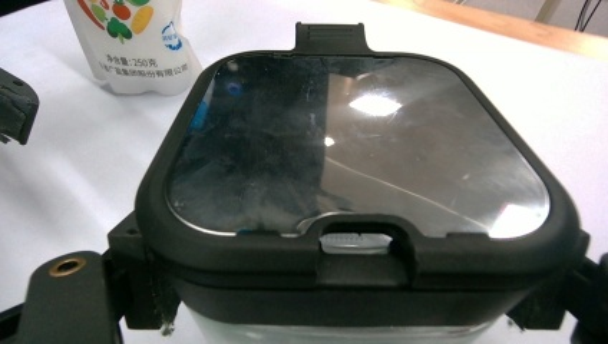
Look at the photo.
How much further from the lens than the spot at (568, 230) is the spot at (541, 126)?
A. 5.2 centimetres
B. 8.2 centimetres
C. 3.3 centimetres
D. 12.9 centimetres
D
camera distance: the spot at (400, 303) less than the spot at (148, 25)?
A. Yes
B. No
A
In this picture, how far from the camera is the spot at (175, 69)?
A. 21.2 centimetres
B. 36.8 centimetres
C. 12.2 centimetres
A
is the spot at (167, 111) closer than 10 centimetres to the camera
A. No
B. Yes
A
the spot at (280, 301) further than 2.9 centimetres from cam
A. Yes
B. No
A
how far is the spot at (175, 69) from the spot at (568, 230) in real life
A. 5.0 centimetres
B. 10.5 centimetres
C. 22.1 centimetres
C
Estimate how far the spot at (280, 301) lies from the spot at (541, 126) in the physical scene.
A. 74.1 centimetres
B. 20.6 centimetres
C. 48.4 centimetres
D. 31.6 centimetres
B
